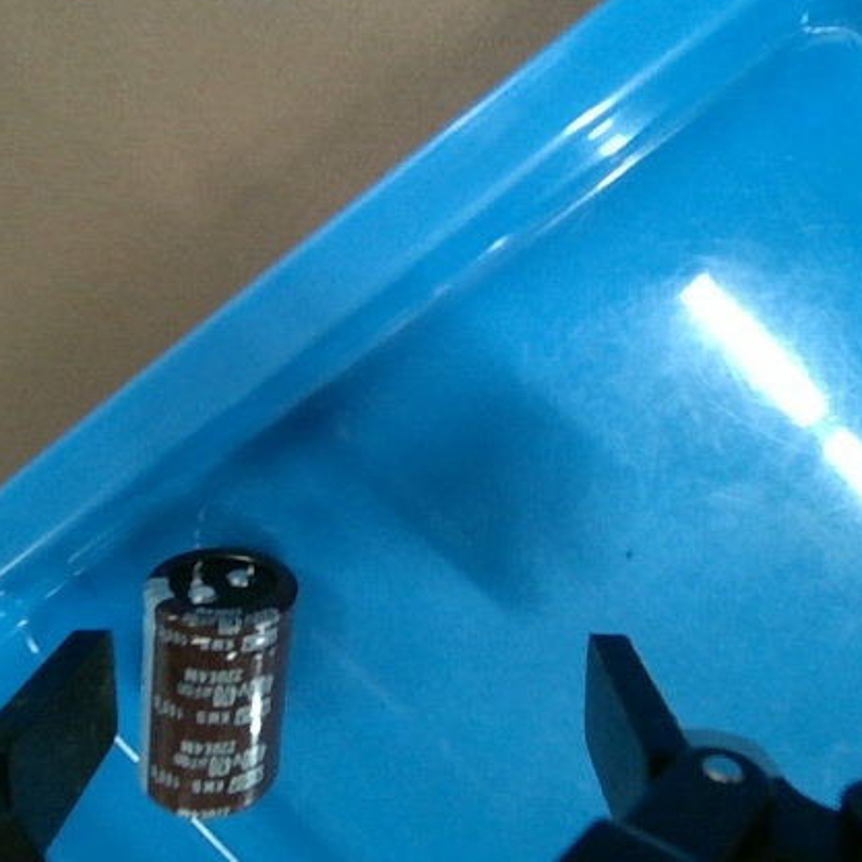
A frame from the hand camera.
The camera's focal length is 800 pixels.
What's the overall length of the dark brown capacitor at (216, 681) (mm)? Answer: Roughly 53 mm
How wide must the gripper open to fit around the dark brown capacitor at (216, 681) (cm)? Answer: Roughly 2.8 cm
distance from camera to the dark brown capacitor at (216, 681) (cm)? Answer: Roughly 15.1 cm
